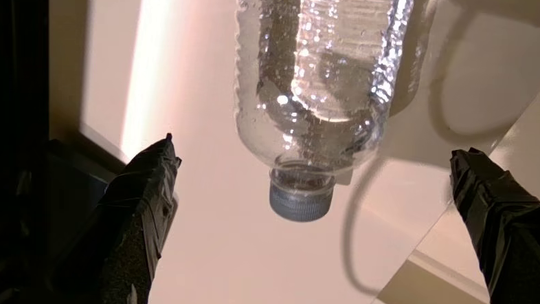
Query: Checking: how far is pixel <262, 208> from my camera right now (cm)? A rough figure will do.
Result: The camera is 30 centimetres from pixel <262, 208>.
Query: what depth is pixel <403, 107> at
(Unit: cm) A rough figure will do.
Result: 24 centimetres from the camera.
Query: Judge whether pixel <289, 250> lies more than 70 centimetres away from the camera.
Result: no
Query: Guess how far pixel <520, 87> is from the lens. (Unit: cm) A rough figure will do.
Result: 21 centimetres or so.
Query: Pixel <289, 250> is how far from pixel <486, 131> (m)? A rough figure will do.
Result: Roughly 0.15 metres in a straight line.
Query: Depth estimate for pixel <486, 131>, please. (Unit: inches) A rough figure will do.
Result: It's 9 inches away.
